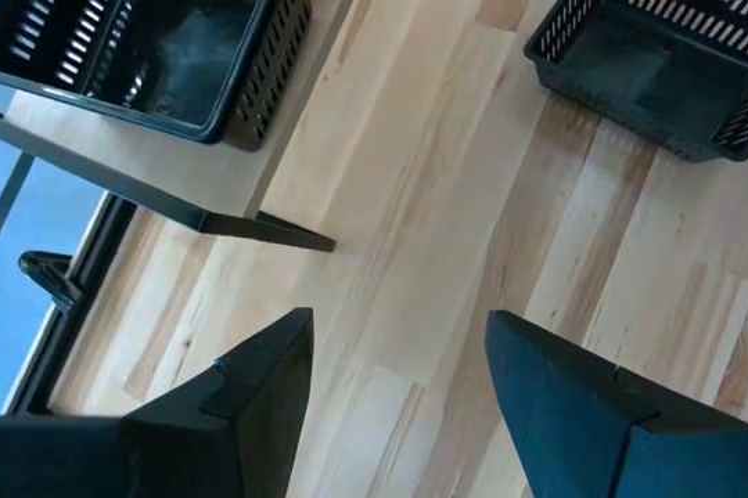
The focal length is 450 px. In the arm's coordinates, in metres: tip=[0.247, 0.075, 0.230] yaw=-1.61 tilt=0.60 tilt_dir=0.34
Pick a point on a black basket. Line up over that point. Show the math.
Black basket: at (686, 67)
Spot straight below the gripper: (460, 340)
Error right in the image ~ 0.178 m
Error up in the image ~ 0.203 m
Image right, in the arm's axes = (cos(yaw), sin(yaw)) = (cos(-1.61), sin(-1.61)) = (-0.039, -0.999)
Image up, in the arm's axes = (-sin(yaw), cos(yaw)) = (0.999, -0.039)
Move = error right * image right + error up * image up = 0.178 * (-0.039, -0.999) + 0.203 * (0.999, -0.039) = (0.196, -0.186) m
Goal = tip + move = (0.247, 0.075) + (0.196, -0.186) = (0.443, -0.111) m
Distance to move = sqrt(0.196**2 + (-0.186)**2) = 0.270 m
Already lined up (within 0.02 m)? 0.270 >= 0.02, so no
